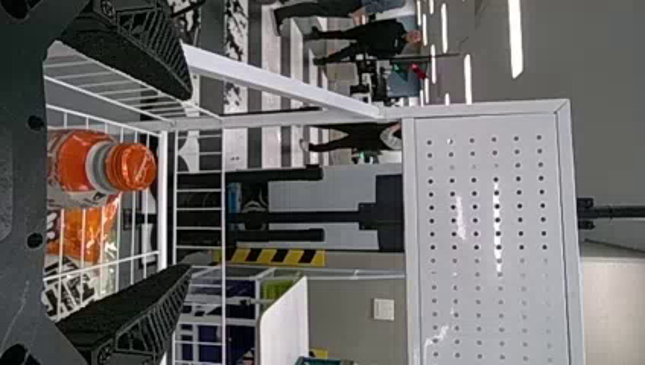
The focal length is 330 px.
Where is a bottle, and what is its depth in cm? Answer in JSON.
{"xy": [99, 168], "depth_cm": 24.4}
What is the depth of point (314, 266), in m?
2.15
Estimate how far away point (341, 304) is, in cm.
211.4
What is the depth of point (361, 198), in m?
2.15
